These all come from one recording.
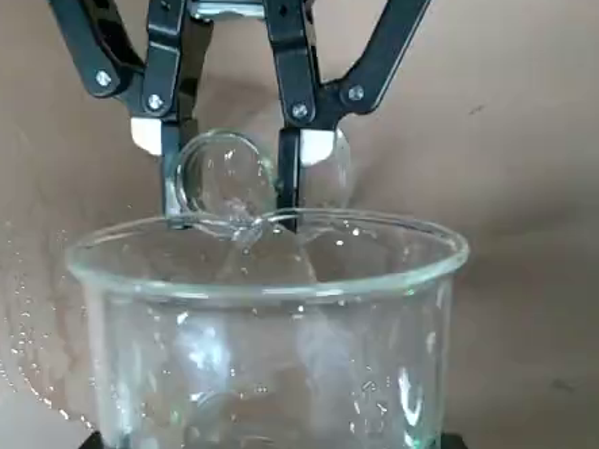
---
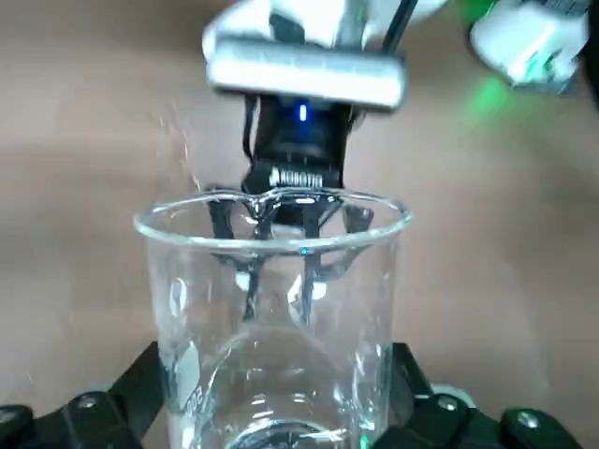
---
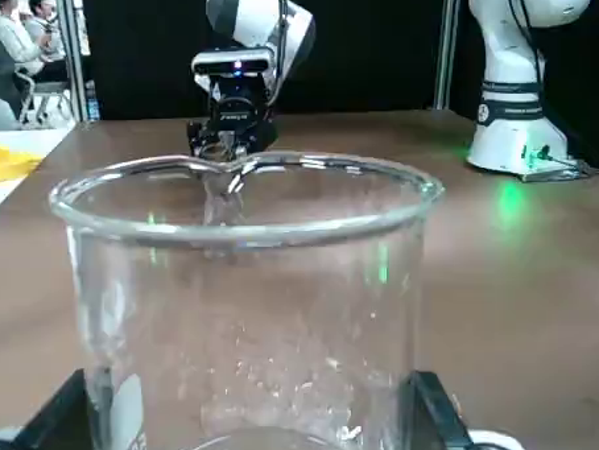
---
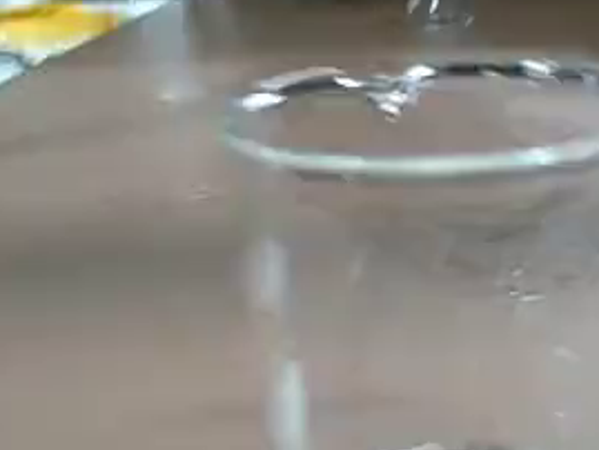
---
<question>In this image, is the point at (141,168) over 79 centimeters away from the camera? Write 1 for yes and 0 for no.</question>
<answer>0</answer>
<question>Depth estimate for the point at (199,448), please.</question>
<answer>27.7 centimeters</answer>
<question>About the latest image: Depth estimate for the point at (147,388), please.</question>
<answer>31.7 centimeters</answer>
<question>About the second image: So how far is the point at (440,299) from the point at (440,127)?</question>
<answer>29.3 centimeters</answer>
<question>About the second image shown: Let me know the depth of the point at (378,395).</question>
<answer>23.8 centimeters</answer>
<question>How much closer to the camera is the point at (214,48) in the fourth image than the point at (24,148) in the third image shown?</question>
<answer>21.7 centimeters</answer>
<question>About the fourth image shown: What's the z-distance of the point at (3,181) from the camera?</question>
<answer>58.7 centimeters</answer>
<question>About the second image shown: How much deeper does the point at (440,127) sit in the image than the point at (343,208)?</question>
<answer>32.7 centimeters</answer>
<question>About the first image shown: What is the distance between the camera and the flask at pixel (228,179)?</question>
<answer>33.2 centimeters</answer>
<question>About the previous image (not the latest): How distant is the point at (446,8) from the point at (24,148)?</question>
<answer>131.5 centimeters</answer>
